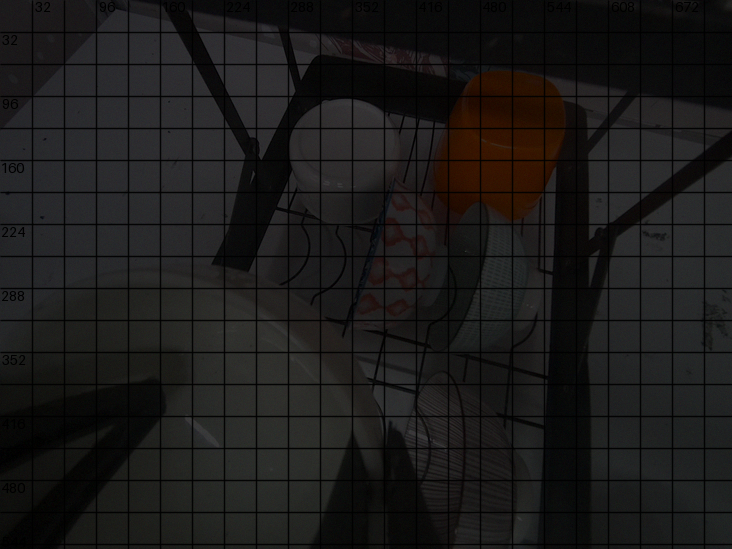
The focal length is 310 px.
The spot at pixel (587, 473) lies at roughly 187 mm from the camera.
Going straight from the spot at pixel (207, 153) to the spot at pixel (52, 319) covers 335 mm.
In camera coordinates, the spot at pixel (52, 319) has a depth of 91 mm.
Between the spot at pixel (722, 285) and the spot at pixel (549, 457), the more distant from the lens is the spot at pixel (722, 285).
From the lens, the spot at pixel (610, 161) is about 351 mm away.
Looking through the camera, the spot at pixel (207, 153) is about 374 mm away.
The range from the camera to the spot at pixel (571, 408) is 215 mm.
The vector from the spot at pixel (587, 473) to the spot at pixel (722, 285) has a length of 266 mm.
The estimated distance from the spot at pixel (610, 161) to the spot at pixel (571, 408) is 291 mm.
